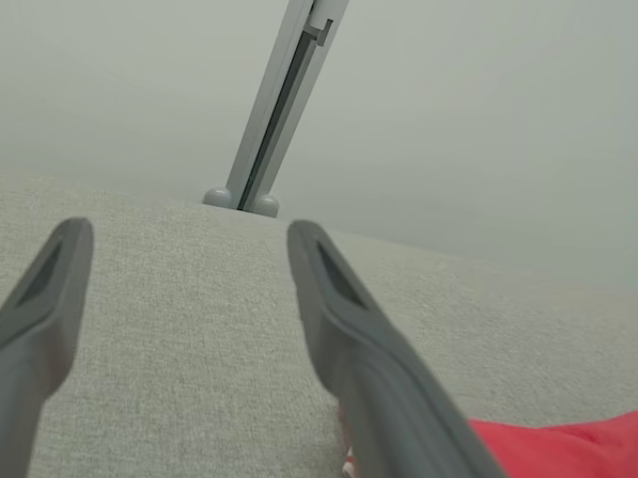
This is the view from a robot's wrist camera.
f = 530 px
<question>Give the depth of the spot at pixel (30, 129) relative to the camera.</question>
<answer>608 mm.</answer>
<question>The spot at pixel (297, 106) — depth?</question>
<answer>716 mm.</answer>
<question>What's the extra depth of the spot at pixel (613, 126) beyond the spot at pixel (312, 69)?</question>
<answer>199 mm.</answer>
<question>Given 900 mm, is the spot at pixel (108, 122) nearer the camera than that?</question>
<answer>Yes.</answer>
<question>how far is the spot at pixel (9, 230) from the spot at pixel (312, 69) in real life</question>
<answer>484 mm.</answer>
<question>How far apart are the spot at pixel (30, 129) and the spot at pixel (105, 283) in real space, point to point?</question>
<answer>427 mm.</answer>
<question>I want to know how far the spot at pixel (105, 283) is from the camera.</question>
<answer>296 mm.</answer>
<question>Guess how far the spot at pixel (9, 230) is from the lens.</question>
<answer>303 mm.</answer>
